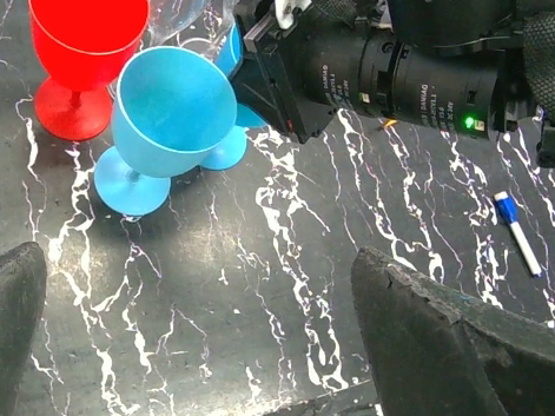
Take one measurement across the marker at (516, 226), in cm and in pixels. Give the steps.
Actual size ≈ 11.2 cm
Opposite edges: (499, 192), (540, 275)
Size in pixels = √((540 - 499)² + (275 - 192)²) = 93 px
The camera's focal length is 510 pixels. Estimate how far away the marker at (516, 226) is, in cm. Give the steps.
Distance from the camera = focal length · actual size / size in pixels = 510 · 11.2 / 93 = 61.4 cm
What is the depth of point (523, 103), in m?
0.236
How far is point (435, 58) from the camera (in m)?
0.237
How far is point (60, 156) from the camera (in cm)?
48.2
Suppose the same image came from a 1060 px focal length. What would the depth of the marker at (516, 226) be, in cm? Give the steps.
Distance from the camera = focal length · actual size / size in pixels = 1060 · 11.2 / 93 = 127.7 cm
